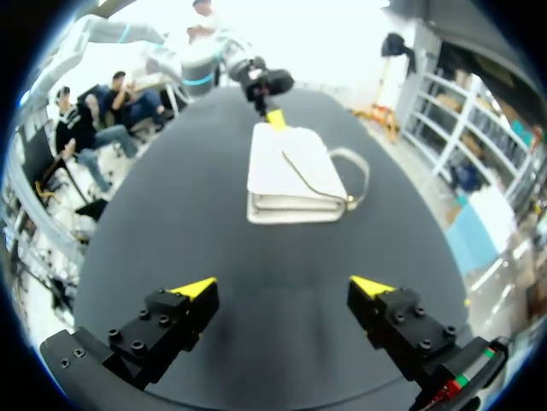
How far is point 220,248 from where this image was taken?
0.219m

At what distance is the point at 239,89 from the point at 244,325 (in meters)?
0.990

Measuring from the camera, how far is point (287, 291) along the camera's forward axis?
19.5 cm

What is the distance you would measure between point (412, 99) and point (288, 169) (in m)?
3.699

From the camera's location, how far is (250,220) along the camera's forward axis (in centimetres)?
25.2

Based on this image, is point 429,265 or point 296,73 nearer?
point 429,265

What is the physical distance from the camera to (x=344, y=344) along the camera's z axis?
156 millimetres

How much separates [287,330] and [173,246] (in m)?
0.178

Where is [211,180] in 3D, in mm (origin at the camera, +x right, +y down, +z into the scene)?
(-124, -58, 297)

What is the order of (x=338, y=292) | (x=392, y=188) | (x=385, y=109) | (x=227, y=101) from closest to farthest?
(x=338, y=292), (x=392, y=188), (x=227, y=101), (x=385, y=109)

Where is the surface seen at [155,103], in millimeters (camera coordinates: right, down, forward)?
(-1598, -1391, 1567)

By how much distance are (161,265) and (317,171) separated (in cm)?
25.1

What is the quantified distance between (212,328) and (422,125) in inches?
164.97

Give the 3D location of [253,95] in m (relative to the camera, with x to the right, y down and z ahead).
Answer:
(-0.064, -0.261, 0.340)

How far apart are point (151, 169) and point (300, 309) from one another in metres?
0.375

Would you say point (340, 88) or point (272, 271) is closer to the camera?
point (272, 271)

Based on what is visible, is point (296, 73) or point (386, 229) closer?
point (386, 229)

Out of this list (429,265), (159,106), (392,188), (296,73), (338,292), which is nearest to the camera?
(338,292)

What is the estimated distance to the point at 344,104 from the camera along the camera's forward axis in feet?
8.069

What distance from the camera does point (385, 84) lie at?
209.8 cm

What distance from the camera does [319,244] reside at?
9.46 inches

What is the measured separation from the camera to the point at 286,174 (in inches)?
9.41

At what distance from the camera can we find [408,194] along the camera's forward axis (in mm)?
344
